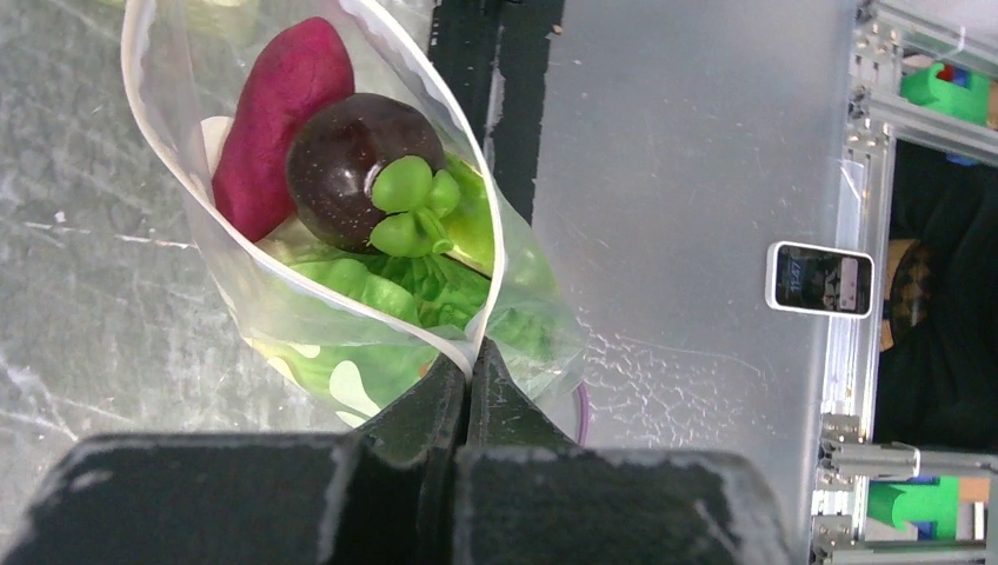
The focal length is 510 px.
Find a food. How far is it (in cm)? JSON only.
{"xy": [372, 185], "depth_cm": 18.4}
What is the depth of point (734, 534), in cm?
3.1
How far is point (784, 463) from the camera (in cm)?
57.6
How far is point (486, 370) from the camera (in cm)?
11.2
